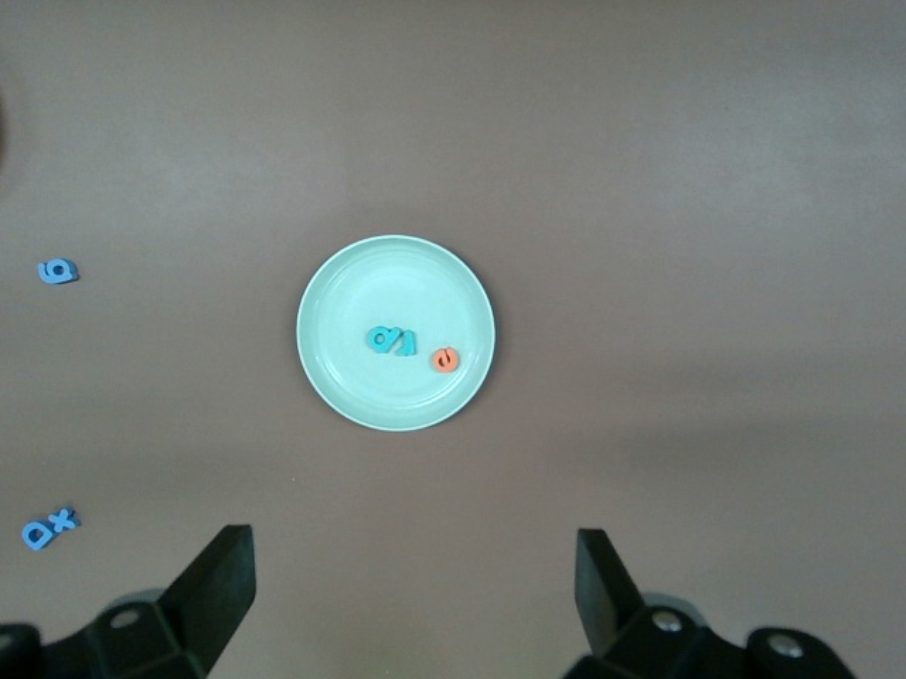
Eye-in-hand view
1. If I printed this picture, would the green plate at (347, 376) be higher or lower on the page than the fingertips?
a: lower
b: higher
b
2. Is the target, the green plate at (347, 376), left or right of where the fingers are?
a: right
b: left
b
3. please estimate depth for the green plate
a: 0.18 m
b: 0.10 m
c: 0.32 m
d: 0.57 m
d
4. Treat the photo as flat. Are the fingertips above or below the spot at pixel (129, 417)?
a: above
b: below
b
